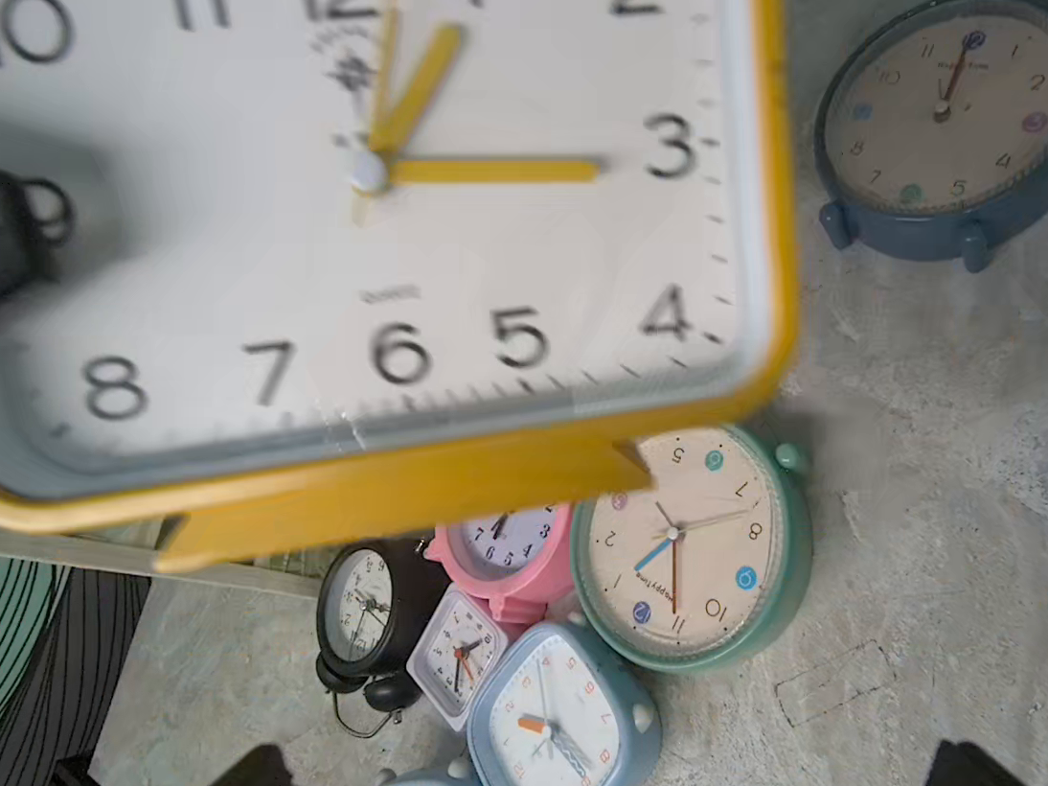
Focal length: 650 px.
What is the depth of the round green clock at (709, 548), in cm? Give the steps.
Physical size ≈ 12.7 cm
Edges: (572, 557), (809, 542)
Size in pixels = sqrt((809 - 572)^2 + (557 - 542)^2) = 237 px
Distance from the camera = focal length * physical size / size in pixels = 650 * 12.7 / 237 = 34.8 cm
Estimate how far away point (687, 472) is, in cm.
34.6
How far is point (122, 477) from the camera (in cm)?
14.8
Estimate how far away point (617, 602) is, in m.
0.34
